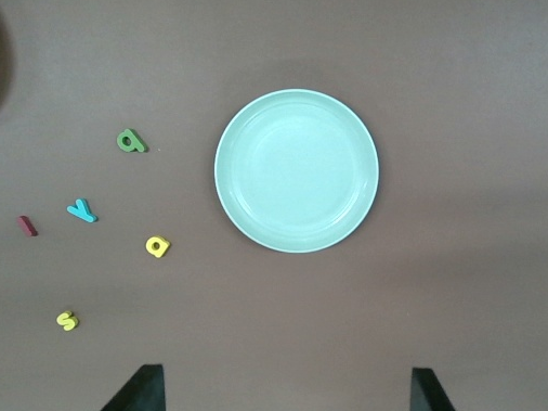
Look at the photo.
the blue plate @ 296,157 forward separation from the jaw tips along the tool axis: 14.7 in.
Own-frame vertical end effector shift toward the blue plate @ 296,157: Up.
